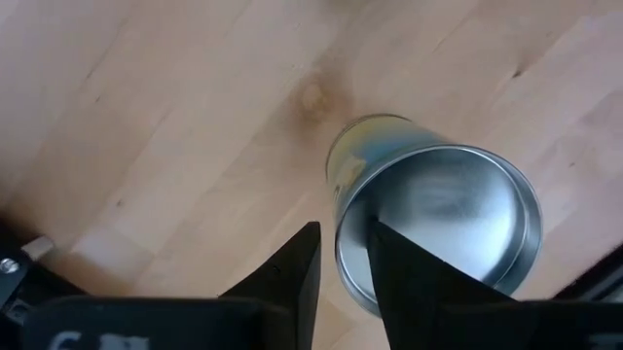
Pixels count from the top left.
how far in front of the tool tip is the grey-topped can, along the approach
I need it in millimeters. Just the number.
7
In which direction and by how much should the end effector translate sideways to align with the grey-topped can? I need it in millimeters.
35 to the right
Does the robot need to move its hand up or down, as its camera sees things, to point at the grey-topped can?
up
